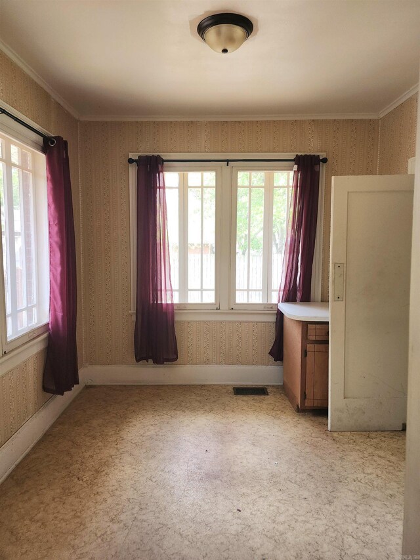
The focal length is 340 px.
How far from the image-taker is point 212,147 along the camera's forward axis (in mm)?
3371

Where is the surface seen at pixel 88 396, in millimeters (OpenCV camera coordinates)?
(-1167, 1120, 3268)

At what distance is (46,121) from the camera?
269 cm

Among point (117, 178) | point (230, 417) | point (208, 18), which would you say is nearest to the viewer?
point (208, 18)

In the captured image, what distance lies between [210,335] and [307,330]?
108 centimetres

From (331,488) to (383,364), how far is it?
107 centimetres

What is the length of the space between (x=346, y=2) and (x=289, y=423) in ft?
9.10

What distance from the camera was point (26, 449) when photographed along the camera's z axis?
7.80ft

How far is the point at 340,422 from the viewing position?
105 inches

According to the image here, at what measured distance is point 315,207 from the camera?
3271 mm

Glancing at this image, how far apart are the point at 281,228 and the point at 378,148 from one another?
121cm

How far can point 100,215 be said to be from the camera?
3.42 meters

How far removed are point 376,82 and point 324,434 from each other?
8.94 feet

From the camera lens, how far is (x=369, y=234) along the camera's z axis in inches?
102

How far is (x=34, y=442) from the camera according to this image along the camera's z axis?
248cm

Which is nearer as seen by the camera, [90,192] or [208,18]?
[208,18]

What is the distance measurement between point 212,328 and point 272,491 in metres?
1.74

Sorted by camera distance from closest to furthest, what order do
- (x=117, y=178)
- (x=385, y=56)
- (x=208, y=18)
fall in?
(x=208, y=18) < (x=385, y=56) < (x=117, y=178)

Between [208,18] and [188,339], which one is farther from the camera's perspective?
[188,339]

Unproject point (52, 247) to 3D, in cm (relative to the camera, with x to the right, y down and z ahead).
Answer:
(-121, -25, 261)

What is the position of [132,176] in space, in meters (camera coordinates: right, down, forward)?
(-0.76, -1.02, 3.38)

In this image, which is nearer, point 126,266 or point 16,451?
point 16,451

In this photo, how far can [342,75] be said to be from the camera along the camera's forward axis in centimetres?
249
